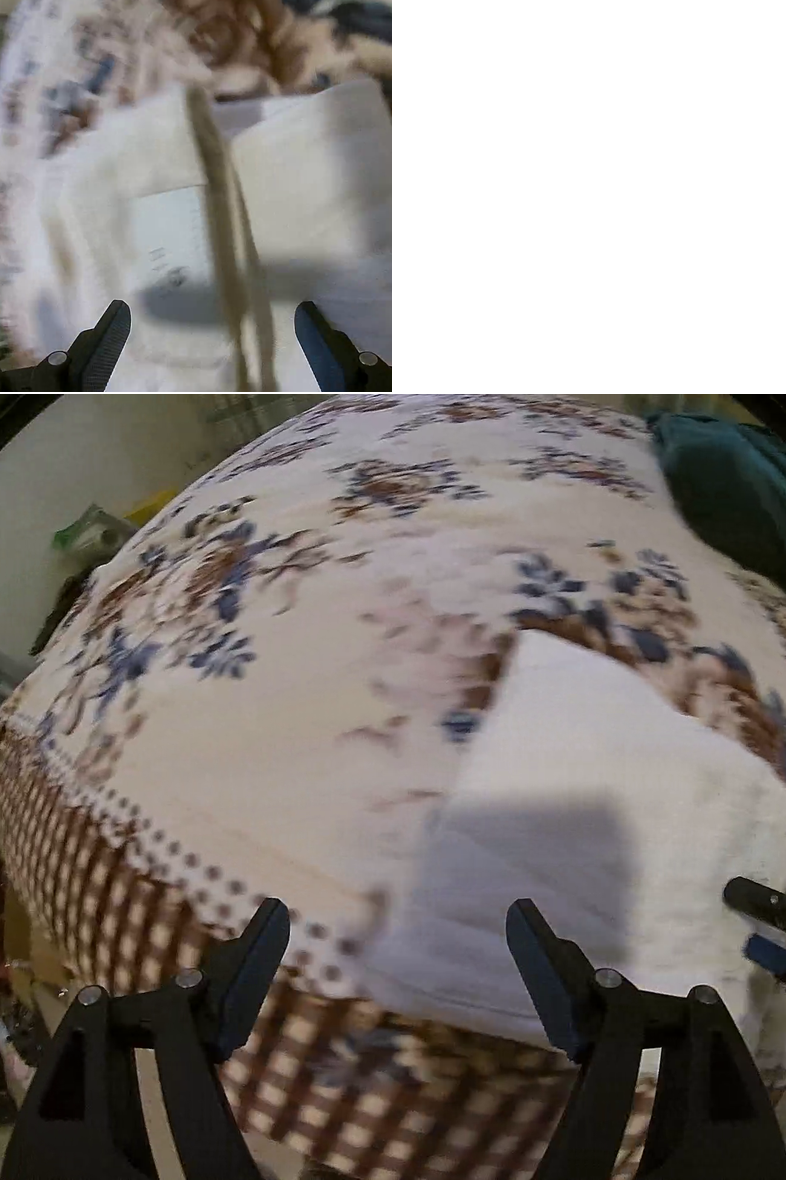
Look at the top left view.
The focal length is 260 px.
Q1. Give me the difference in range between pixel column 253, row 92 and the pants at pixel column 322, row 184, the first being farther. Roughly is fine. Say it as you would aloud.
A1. four centimetres

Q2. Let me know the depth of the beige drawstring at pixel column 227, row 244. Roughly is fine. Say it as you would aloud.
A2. thirteen centimetres

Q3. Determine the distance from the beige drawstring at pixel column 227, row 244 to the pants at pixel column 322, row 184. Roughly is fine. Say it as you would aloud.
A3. five centimetres

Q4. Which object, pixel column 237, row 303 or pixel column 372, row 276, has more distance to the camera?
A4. pixel column 237, row 303

